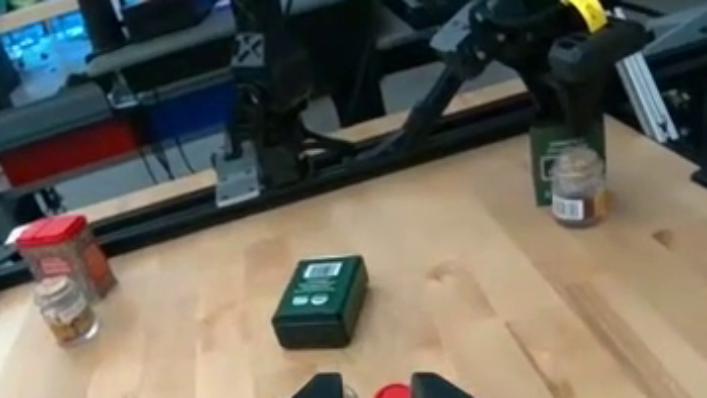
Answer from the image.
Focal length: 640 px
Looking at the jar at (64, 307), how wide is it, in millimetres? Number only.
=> 41
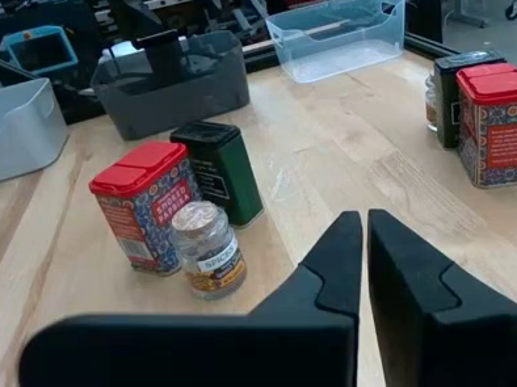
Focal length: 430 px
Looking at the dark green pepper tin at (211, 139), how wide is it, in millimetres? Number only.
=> 46
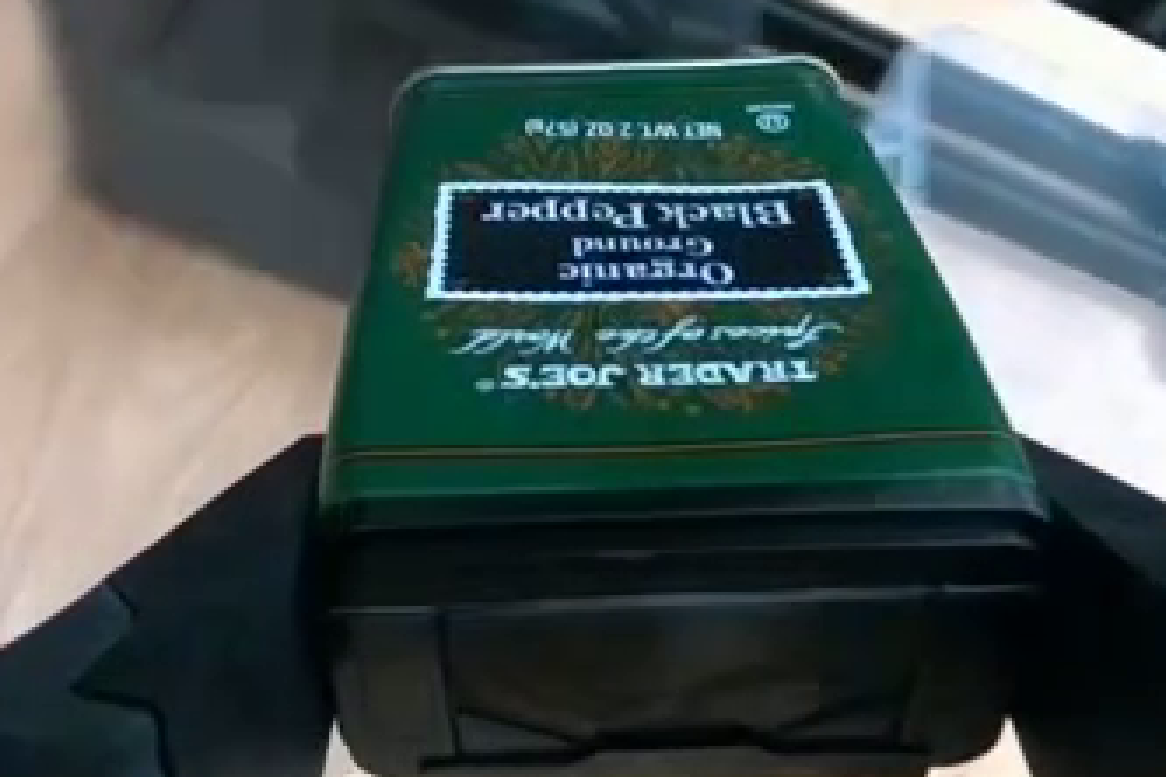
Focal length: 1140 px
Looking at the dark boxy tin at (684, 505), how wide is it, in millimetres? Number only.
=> 53
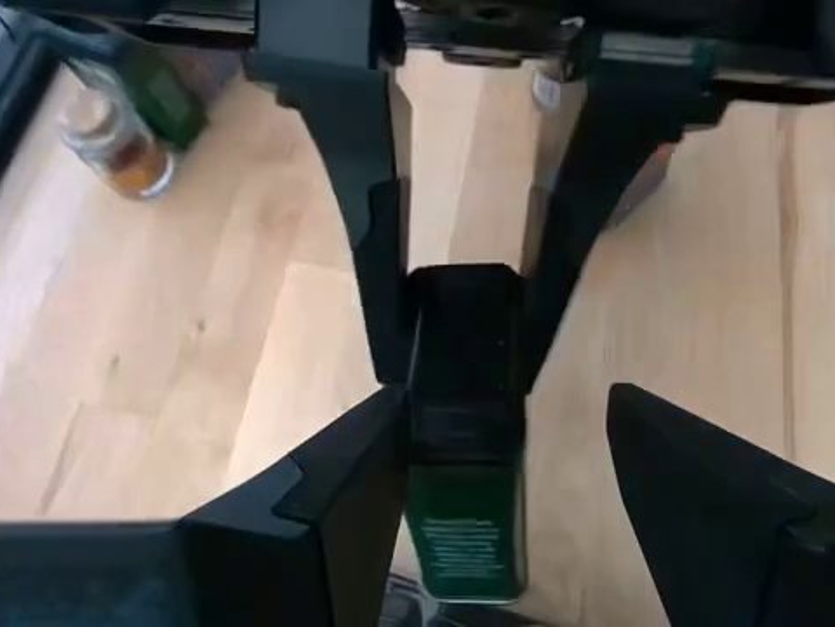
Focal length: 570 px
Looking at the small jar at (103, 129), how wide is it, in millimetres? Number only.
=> 38
